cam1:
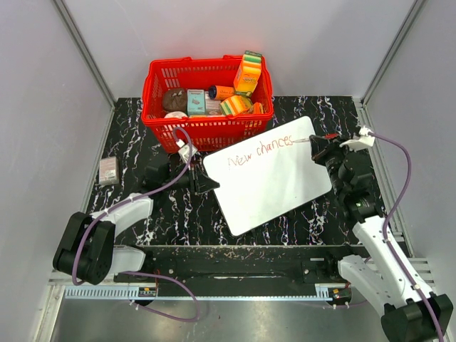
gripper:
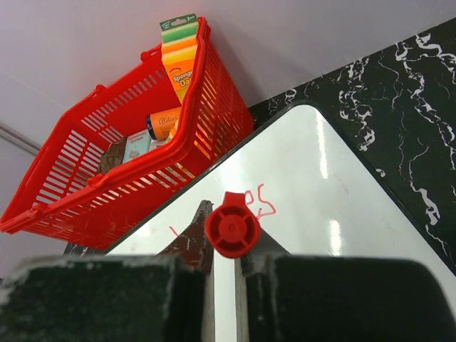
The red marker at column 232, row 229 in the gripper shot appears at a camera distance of 8 centimetres.
